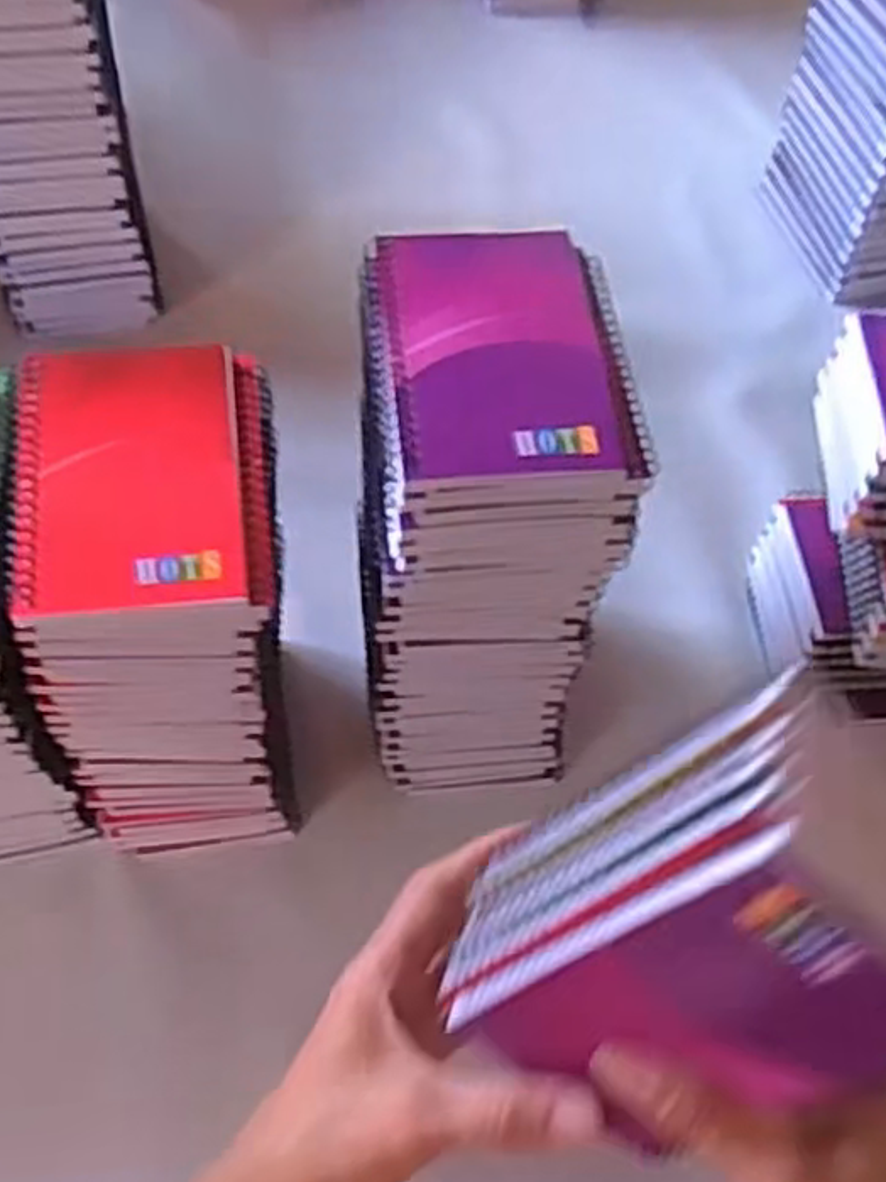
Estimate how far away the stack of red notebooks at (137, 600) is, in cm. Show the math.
Opposite edges: (130, 348), (159, 852)
Actual size ≈ 23.8 cm
Size in pixels = sqrt((159 - 130)^2 + (852 - 348)^2) = 505 px
Focal length ≈ 1120 px
Distance = focal length * actual size / size in pixels = 1120 * 23.8 / 505 = 52.8 cm
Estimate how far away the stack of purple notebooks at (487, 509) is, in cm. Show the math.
Opposite edges: (498, 231), (498, 787)
Actual size ≈ 26.6 cm
Size in pixels = 787 - 231 = 556 px
Distance = focal length * actual size / size in pixels = 1120 * 26.6 / 556 = 53.6 cm
